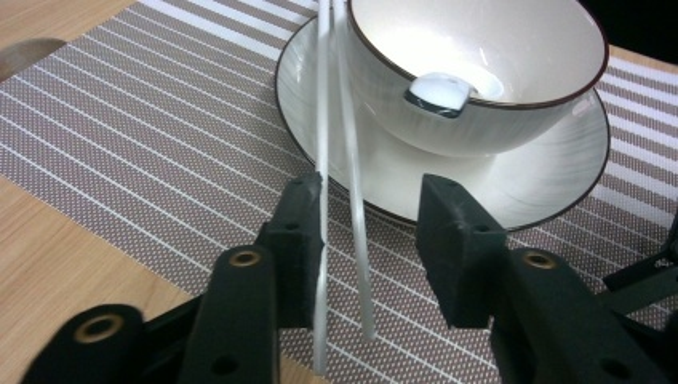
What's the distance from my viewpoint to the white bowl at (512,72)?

18.7 centimetres

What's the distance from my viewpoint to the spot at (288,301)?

7.8 centimetres

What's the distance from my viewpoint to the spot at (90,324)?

5.6 centimetres

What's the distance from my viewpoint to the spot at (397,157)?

19.0 centimetres

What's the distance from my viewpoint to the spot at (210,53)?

23.7 centimetres

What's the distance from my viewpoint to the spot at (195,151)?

19.2 centimetres

